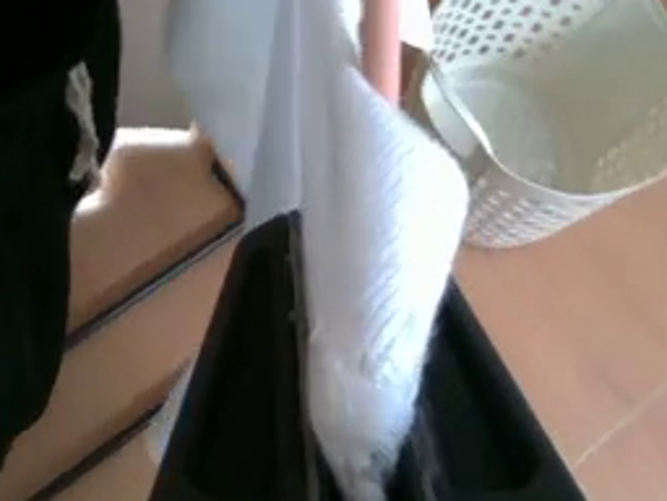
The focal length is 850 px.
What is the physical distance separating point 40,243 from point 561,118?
1158mm

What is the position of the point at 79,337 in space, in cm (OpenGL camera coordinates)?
(-38.2, -13.0, -122.7)

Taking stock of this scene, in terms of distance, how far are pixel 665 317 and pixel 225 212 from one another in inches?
28.70

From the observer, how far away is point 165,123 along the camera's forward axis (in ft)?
4.291

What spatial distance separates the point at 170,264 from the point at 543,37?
0.683m

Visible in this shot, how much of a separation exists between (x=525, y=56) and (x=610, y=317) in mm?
443

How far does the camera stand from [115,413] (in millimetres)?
1214

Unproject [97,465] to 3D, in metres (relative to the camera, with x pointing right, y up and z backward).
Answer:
(-0.349, -0.316, -1.204)

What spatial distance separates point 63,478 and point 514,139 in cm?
89.4

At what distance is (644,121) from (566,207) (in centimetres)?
23.7

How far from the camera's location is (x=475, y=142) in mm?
1070

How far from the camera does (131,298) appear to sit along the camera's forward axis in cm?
125.4

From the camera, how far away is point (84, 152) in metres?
0.477

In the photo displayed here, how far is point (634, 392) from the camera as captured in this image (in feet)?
4.431

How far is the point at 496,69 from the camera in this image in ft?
4.667

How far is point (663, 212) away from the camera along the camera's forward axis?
1.463 metres

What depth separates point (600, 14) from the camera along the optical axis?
1.289 meters

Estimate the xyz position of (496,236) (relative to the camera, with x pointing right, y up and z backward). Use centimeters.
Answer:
(24.2, 2.1, -130.3)
